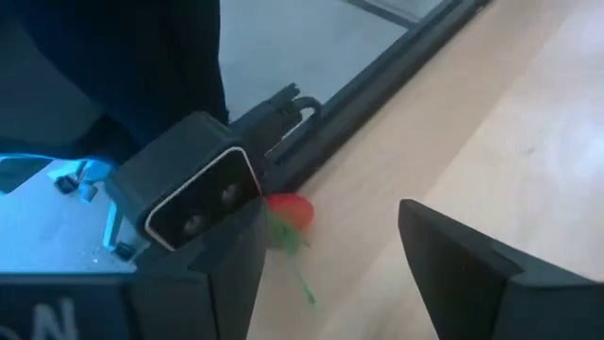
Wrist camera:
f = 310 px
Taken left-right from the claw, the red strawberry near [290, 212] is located 17 millimetres to the left.
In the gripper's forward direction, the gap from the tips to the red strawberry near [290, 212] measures 32 millimetres.
